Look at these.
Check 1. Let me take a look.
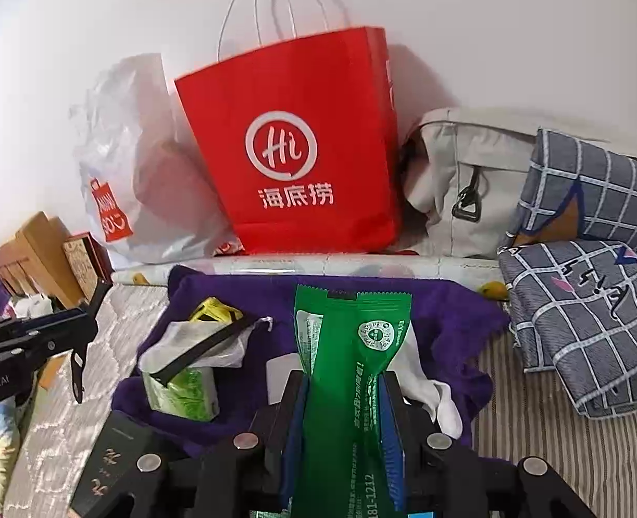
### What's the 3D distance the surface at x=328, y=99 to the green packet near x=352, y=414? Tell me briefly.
Roughly 29.5 centimetres in a straight line.

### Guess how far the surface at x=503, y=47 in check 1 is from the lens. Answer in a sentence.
It's roughly 29.5 centimetres from the lens.

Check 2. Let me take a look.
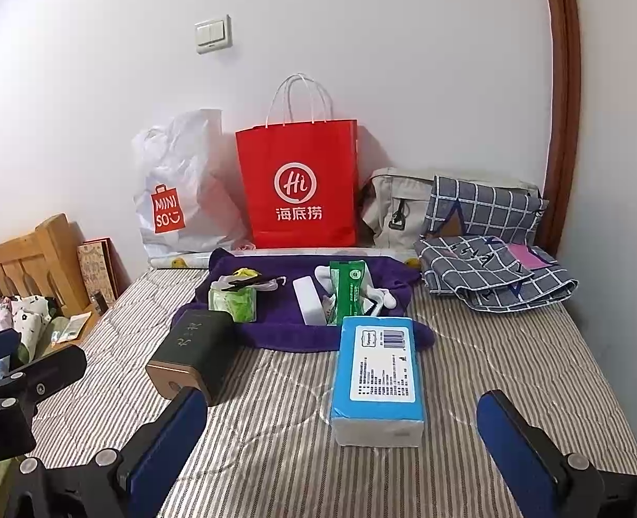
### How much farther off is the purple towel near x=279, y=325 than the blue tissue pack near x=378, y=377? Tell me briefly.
Roughly 12.1 centimetres.

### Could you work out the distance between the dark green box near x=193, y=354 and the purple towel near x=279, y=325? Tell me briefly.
Looks like 12.6 centimetres.

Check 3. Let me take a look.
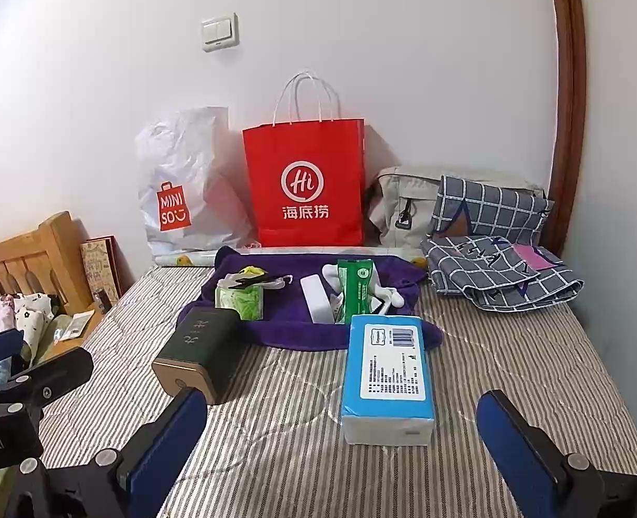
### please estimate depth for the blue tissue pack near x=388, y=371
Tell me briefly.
Maybe 31.3 centimetres.

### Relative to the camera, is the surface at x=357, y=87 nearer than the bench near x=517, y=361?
no

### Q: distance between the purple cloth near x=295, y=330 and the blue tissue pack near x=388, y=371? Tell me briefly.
About 15.7 centimetres.

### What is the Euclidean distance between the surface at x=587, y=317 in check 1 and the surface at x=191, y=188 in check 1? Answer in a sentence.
It's about 49.8 centimetres.

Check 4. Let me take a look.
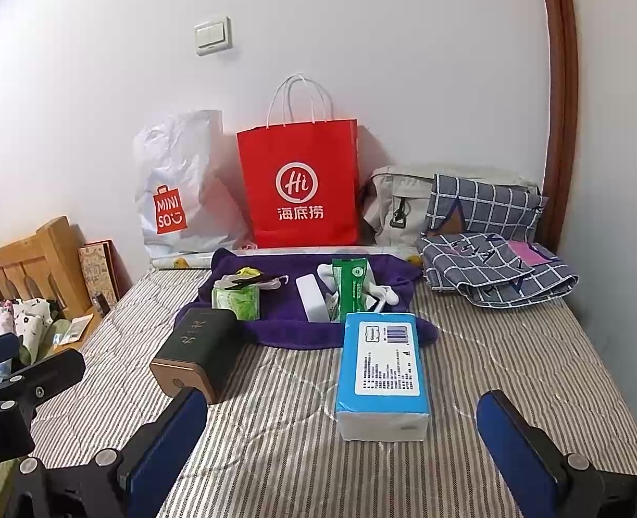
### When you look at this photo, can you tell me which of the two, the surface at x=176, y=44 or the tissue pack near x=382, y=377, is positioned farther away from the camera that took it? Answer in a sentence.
That's the surface at x=176, y=44.

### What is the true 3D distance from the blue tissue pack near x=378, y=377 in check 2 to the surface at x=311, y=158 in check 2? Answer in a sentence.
It's about 44.1 centimetres.

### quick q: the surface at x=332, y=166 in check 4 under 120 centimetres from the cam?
yes

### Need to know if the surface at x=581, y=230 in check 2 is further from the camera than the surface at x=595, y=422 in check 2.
yes

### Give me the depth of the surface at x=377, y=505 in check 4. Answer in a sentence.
The surface at x=377, y=505 in check 4 sits about 23.2 centimetres away.

